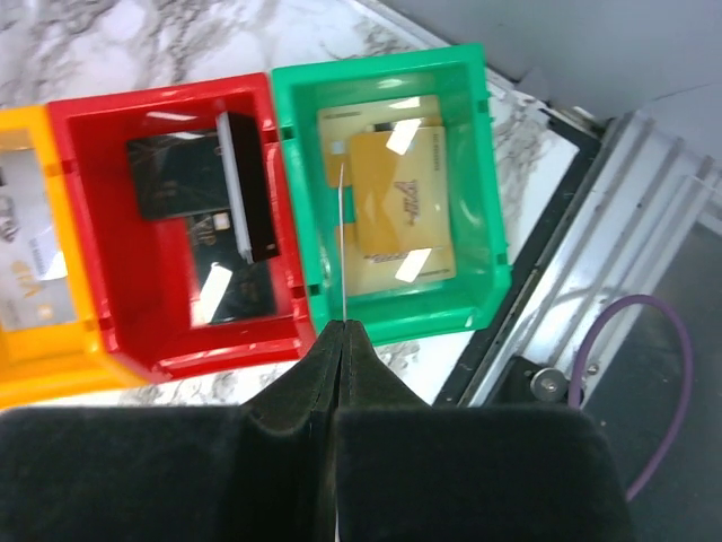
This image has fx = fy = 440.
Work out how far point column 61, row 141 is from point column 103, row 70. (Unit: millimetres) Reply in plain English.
Measured in 3D, the distance from point column 61, row 141 to point column 103, row 70 is 101 millimetres.

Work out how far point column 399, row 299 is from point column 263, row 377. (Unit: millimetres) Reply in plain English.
Measured in 3D, the distance from point column 399, row 299 to point column 263, row 377 is 123 millimetres.

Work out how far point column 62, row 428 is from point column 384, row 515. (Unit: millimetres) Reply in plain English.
Measured in 3D, the distance from point column 62, row 428 to point column 384, row 515 is 25 millimetres.

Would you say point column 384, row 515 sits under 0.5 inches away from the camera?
no

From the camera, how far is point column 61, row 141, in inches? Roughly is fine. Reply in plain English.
The distance from the camera to point column 61, row 141 is 9 inches.

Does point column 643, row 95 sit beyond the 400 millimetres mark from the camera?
no

